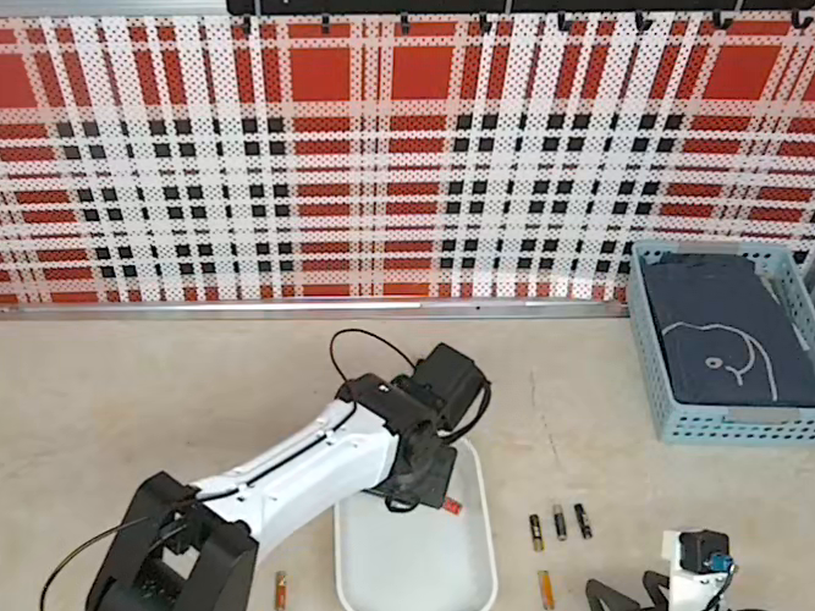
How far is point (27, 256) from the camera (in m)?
1.227
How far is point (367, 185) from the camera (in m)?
1.149
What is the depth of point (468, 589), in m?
0.973
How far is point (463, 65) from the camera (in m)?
1.005
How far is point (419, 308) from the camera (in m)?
1.297
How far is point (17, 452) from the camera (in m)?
1.079
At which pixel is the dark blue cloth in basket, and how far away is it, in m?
(726, 336), 1.085 m
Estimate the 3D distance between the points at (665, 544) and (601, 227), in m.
0.579
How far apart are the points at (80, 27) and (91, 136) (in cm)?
14.4
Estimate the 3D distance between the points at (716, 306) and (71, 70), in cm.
85.2
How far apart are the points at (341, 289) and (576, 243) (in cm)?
33.1
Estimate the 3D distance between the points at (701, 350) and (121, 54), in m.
0.755
